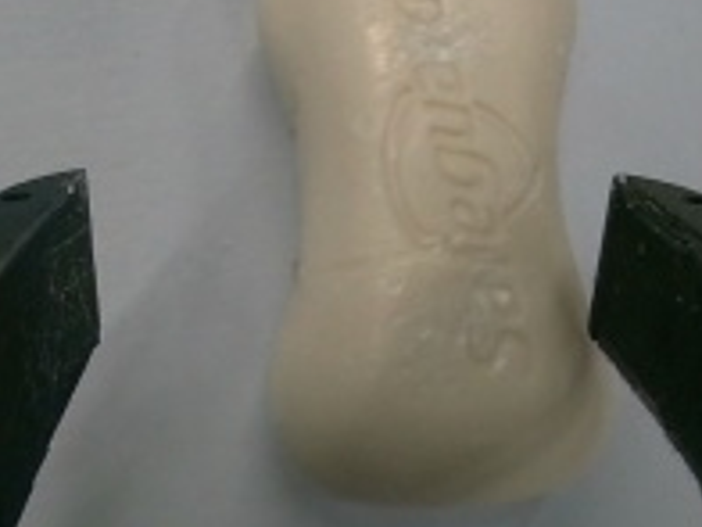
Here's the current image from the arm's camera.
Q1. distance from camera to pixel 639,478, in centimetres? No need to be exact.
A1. 14

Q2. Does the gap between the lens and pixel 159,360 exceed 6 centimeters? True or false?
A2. True

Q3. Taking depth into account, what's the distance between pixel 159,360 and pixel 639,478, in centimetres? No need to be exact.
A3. 9

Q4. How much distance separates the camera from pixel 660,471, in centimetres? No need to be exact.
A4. 14

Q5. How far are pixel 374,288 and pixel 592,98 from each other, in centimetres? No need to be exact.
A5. 7

